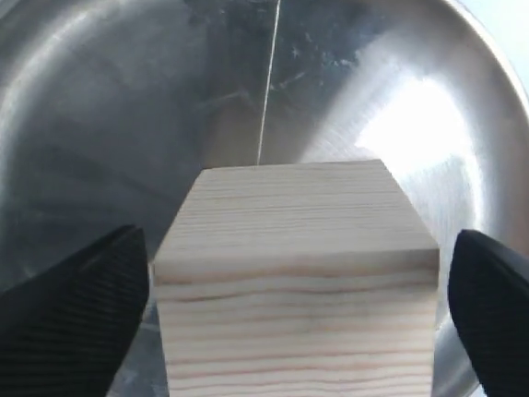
Say how far the tool tip is from the cube at column 295, row 277. I need it in centimeters. Write "not visible" for anything that's not in the picture. -> 1.2cm
